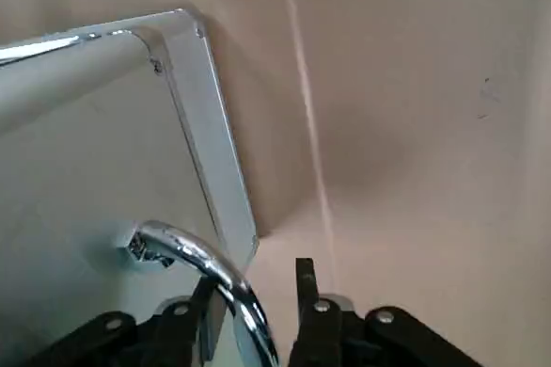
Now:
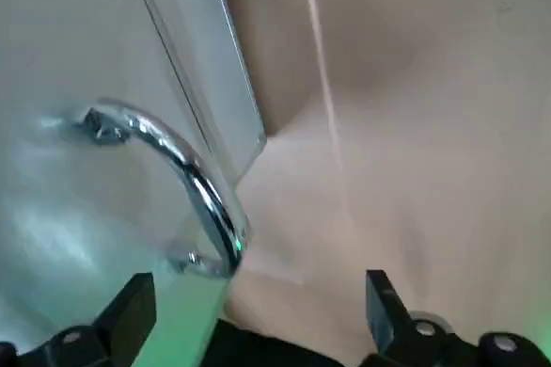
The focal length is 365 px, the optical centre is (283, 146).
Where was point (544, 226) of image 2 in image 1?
[537, 308]
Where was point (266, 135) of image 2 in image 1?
[258, 237]
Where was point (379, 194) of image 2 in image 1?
[375, 289]
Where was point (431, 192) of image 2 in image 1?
[426, 283]
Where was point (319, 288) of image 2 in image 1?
out of view
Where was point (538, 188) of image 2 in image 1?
[526, 271]
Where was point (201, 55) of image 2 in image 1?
[209, 164]
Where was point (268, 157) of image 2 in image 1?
[259, 259]
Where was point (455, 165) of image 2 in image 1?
[448, 254]
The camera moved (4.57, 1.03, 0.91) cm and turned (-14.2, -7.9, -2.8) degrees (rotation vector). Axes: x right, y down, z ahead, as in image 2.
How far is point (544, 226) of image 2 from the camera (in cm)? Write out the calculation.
Match in image 1: (537, 308)
Lens distortion: small
With the camera's turn undone = (537, 308) rotated by (14.2, 7.9, 2.8) degrees = (587, 233)
Disparity in x = 587 - 544 = 43 px
Pixels from centre = 587 - 283 = 304 px
Depth = (focal length * move right - pixels from centre * move ahead) / disparity = (365 * 4.57 - 304 * 0.91) / 43 = (1668.05 - 276.64) / 43 = 1391.41 / 43 = 32.4 cm
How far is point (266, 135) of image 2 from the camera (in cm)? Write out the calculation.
Match in image 1: (258, 237)
Lens distortion: small
With the camera's turn undone = (258, 237) rotated by (14.2, 7.9, 2.8) degrees = (307, 145)
Disparity in x = 307 - 266 = 41 px
Pixels from centre = 307 - 283 = 24 px
Depth = (focal length * move right - pixels from centre * move ahead) / disparity = (365 * 4.57 - 24 * 0.91) / 41 = (1668.05 - 21.84) / 41 = 1646.21 / 41 = 40.2 cm
